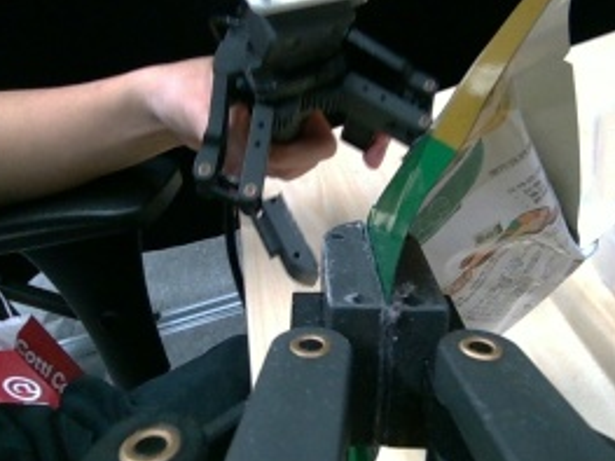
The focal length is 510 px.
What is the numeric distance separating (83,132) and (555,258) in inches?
12.59

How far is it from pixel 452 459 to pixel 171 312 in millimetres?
1374

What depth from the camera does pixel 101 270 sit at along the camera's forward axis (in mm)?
432

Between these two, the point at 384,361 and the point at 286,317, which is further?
the point at 286,317

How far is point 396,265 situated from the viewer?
8.8 centimetres

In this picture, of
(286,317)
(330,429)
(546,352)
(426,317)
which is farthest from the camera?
(286,317)

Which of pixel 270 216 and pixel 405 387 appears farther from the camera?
pixel 270 216

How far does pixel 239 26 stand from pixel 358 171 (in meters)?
0.22

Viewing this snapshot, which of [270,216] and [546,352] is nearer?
[270,216]

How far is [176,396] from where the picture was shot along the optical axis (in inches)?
14.11

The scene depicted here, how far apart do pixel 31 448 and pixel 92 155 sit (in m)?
0.20

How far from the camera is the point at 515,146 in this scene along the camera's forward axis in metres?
0.12

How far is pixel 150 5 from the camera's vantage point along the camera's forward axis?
90.4 centimetres

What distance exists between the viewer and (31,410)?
351mm

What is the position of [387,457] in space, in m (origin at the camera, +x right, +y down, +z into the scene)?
(0.037, 0.106, 0.237)

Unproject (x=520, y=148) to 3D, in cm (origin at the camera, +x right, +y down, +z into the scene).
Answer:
(5.0, -1.9, 11.8)

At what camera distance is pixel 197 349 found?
1.25 m

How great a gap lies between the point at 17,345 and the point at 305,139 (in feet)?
3.20

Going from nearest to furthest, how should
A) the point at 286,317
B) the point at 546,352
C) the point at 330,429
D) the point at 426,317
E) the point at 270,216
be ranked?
1. the point at 330,429
2. the point at 426,317
3. the point at 270,216
4. the point at 546,352
5. the point at 286,317

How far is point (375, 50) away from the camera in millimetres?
254

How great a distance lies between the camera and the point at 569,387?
0.778 ft

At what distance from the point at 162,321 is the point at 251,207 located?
1.22 metres

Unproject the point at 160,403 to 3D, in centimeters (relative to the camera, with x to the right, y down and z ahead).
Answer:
(-10.4, 12.2, 36.0)
